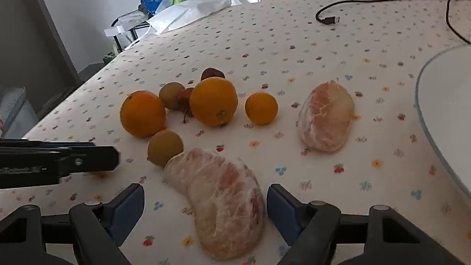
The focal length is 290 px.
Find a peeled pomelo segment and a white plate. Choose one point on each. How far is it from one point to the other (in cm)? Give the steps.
Peeled pomelo segment: pixel (223, 201), depth ≈ 15.0 cm
White plate: pixel (450, 95), depth ≈ 14.9 cm
Difference across the image ≈ 17.1 cm
Depth difference = 15.0 - 14.9 = 0.1 cm
Total distance = √(difference across the image² + depth difference²) = √(17.1² + 0.1²) = 17.1 cm
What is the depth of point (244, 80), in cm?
29.1
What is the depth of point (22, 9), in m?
2.124
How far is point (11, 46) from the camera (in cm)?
210.8
